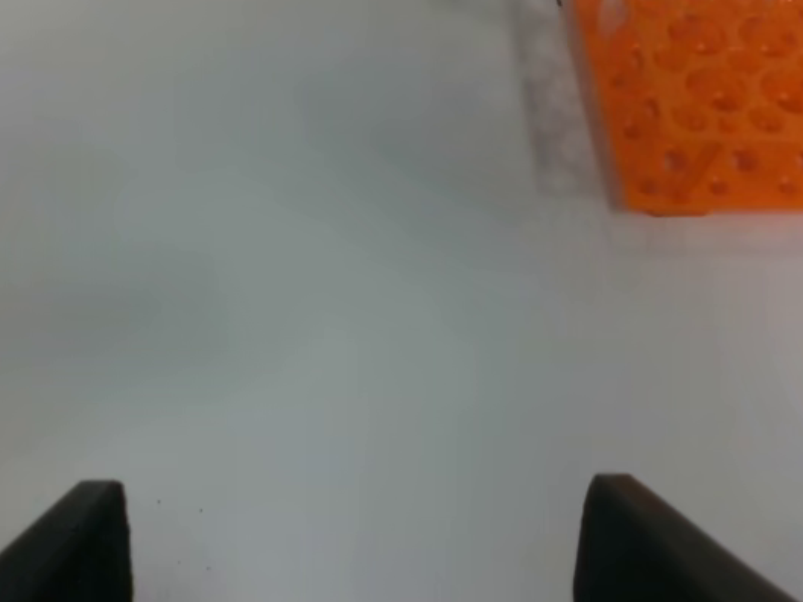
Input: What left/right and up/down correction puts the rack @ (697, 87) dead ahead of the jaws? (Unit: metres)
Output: 0.172 m to the right; 0.004 m up.
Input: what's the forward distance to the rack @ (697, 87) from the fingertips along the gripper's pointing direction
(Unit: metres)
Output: 0.348 m.
